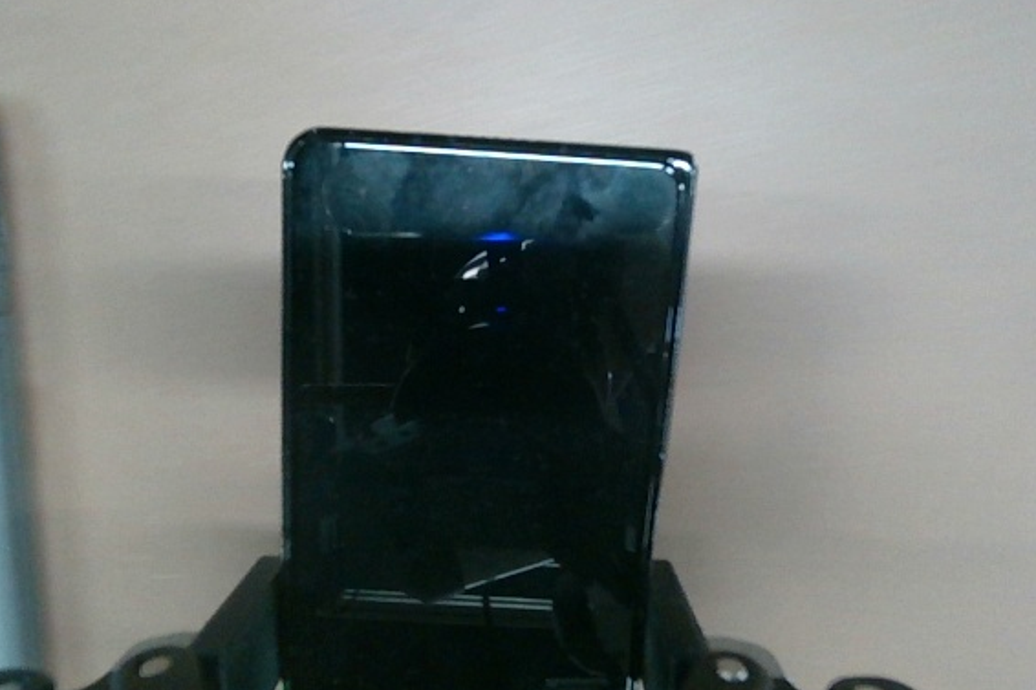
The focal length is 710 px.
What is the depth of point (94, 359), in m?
0.178
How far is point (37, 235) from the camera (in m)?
0.174
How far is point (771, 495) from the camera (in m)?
0.176
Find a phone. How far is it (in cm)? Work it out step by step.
Pixel: (485, 288)
Edges: (284, 446), (662, 449)
Span in the image = sqrt((662 - 284)^2 + (449 - 446)^2) = 378 px
Physical span: about 6.8 cm
Distance from the camera = focal length * physical span / span in the image = 710 * 6.8 / 378 = 12.8 cm
